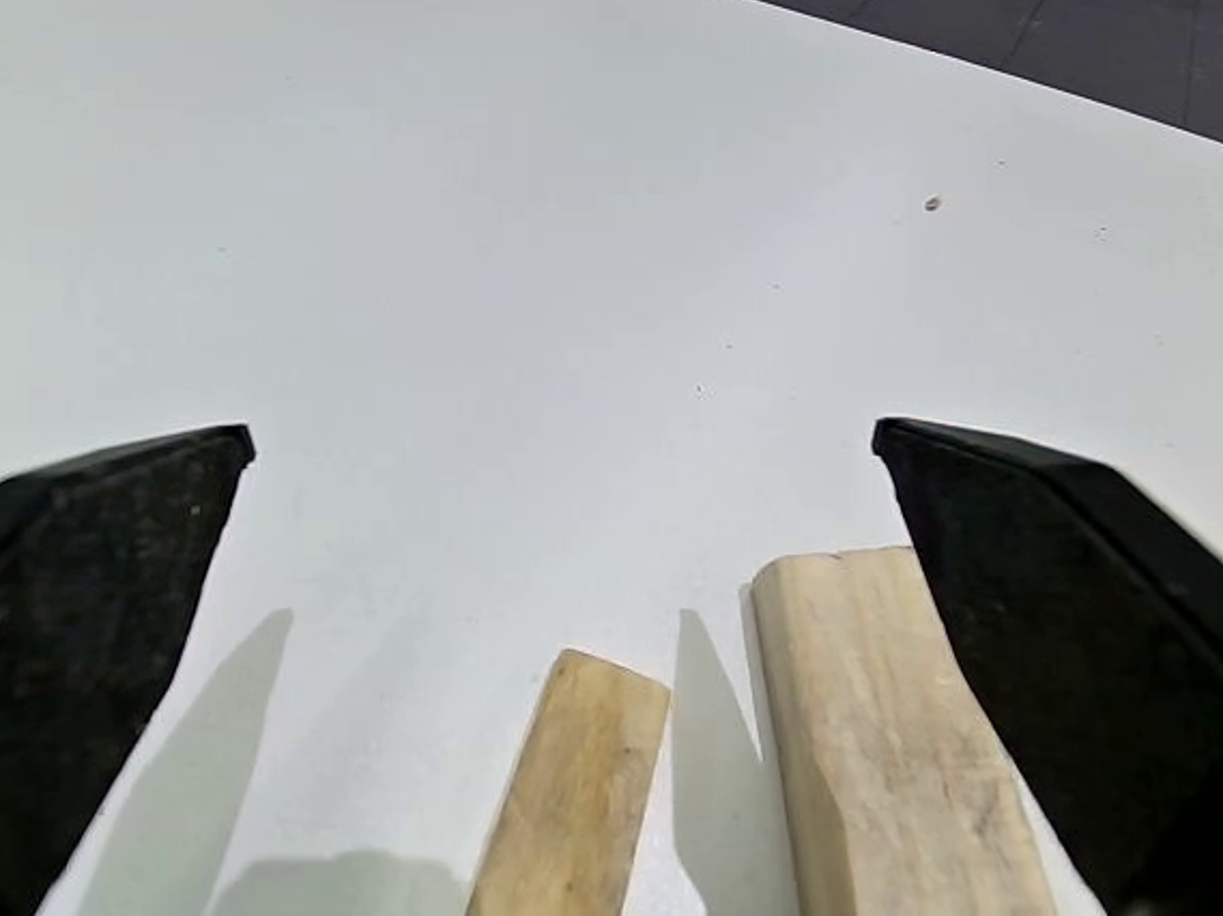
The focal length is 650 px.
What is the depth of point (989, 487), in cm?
7.2
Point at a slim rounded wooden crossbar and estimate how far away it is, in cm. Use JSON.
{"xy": [570, 788], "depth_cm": 12.5}
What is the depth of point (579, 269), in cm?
23.1
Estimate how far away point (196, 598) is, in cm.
8.5
